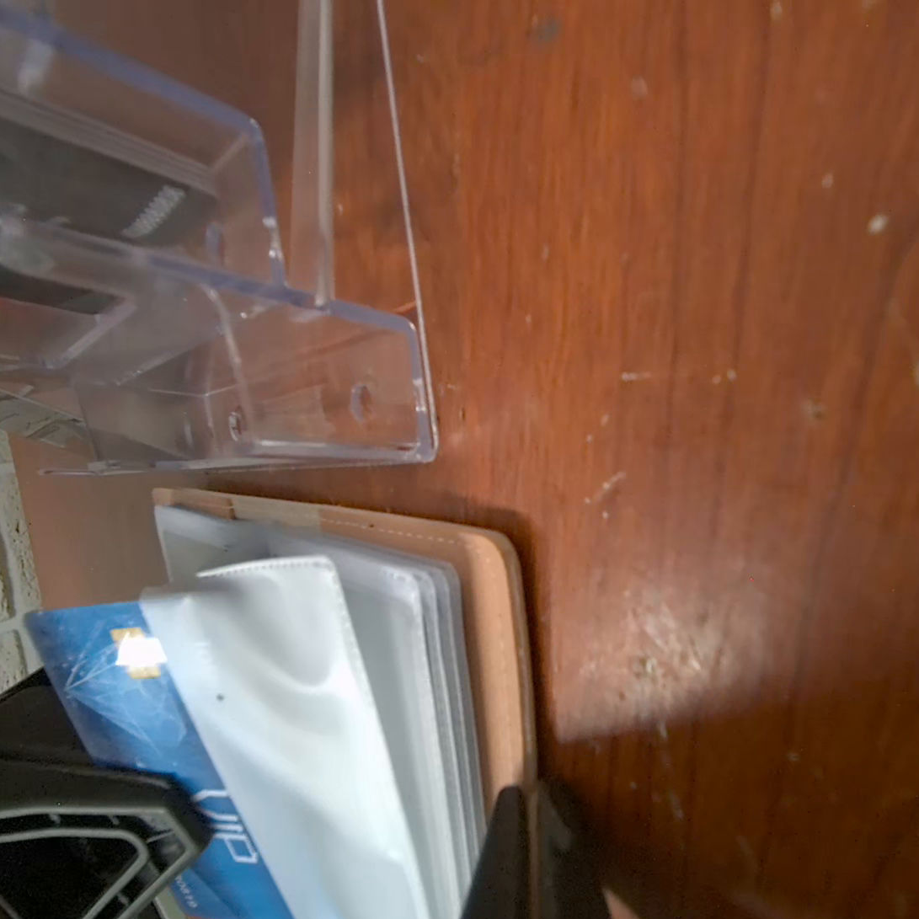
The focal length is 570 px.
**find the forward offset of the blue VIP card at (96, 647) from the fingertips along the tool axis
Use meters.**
0.033 m

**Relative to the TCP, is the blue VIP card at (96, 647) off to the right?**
no

